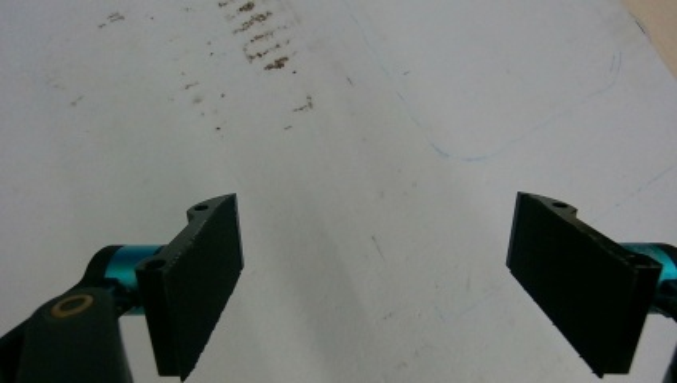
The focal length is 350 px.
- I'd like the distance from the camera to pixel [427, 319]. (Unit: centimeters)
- Maybe 19.8 centimeters.
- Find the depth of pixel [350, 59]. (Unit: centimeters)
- It's about 22.7 centimeters away.
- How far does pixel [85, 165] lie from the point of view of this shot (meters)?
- Around 0.192 meters.
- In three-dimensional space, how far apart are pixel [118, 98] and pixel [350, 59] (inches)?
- About 5.6 inches apart.
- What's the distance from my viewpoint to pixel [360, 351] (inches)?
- Roughly 7.5 inches from the viewpoint.
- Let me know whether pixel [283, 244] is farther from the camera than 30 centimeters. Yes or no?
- No
